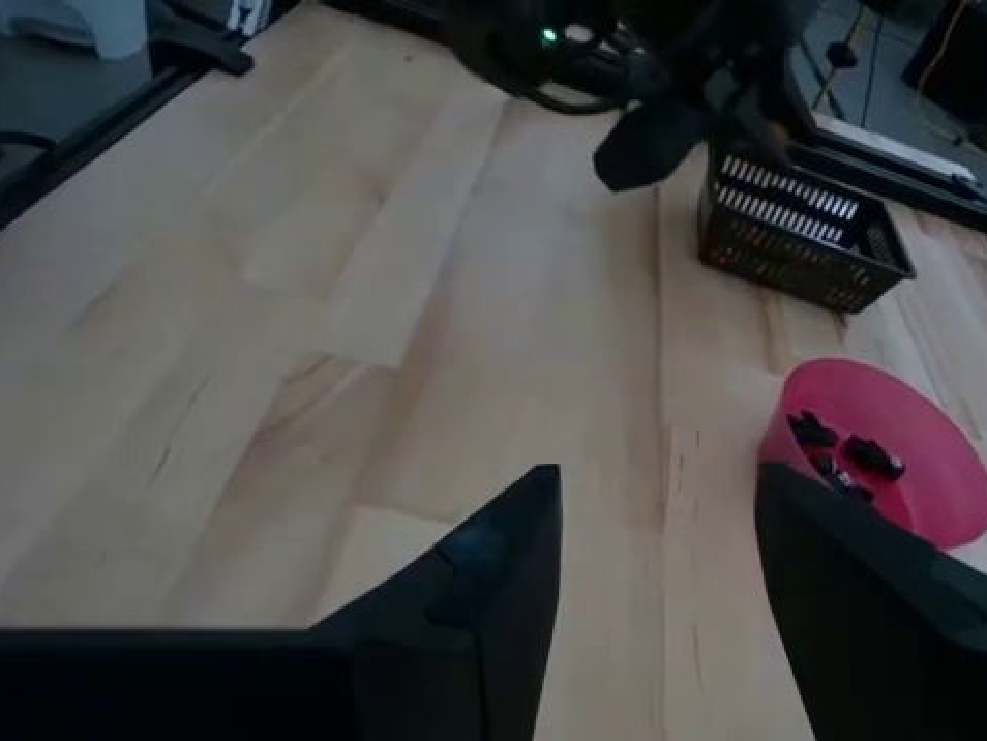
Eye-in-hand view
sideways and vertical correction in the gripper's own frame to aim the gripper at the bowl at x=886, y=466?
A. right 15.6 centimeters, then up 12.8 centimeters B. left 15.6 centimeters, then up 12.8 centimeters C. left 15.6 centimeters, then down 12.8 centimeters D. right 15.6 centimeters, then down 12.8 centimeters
D. right 15.6 centimeters, then down 12.8 centimeters
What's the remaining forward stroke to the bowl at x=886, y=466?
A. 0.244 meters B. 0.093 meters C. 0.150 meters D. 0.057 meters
A. 0.244 meters
